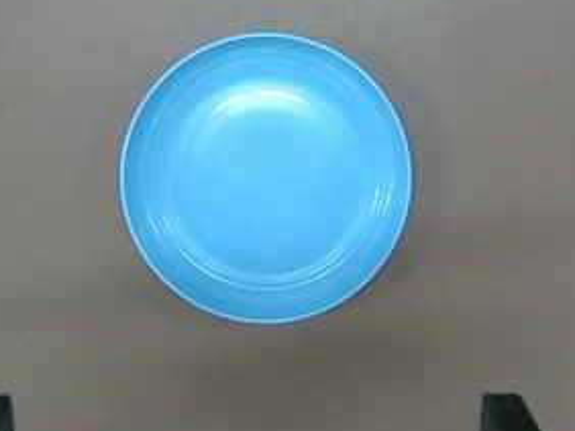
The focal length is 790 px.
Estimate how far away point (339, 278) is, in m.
0.548
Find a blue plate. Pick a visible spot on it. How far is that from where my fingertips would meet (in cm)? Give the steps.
Where the fingertips would meet: pixel (250, 410), depth ≈ 16.4 cm
Blue plate: pixel (264, 154), depth ≈ 55.4 cm
Ahead = object depth − fingertip depth = 55.4 − 16.4 = 39.0 cm
Right of the fingertips ≈ -1.5 cm
Down from the fingertips ≈ -3.2 cm
Straight-line distance = √(ahead² + right² + down²) = √(39.0² + (-1.5)² + (-3.2)²) = 39.2 cm
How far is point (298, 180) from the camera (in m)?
0.555
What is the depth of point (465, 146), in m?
0.563
